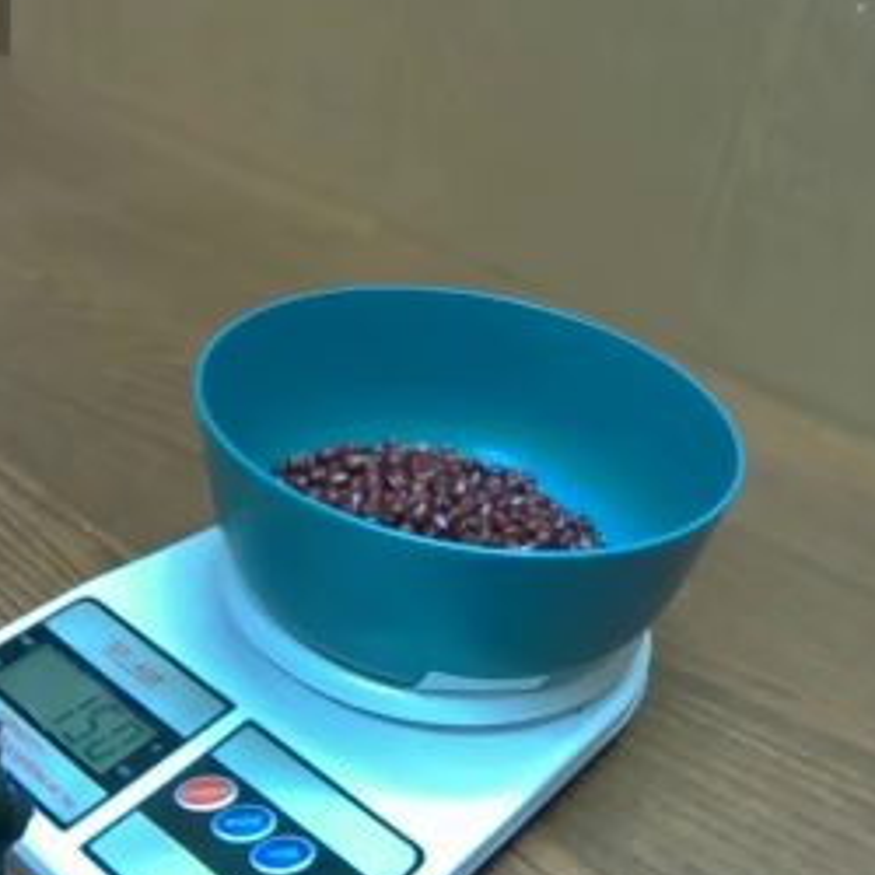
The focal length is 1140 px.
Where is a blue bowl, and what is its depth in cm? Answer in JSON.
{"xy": [474, 372], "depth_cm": 42.8}
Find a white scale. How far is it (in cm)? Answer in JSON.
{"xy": [278, 799], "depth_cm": 30.0}
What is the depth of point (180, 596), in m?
0.361
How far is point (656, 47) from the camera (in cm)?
66.4
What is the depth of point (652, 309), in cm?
70.7
